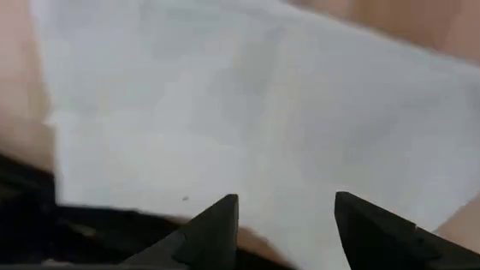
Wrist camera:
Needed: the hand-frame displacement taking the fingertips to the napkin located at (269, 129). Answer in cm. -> Left 0.7 cm; up 1.6 cm; forward 5.8 cm.
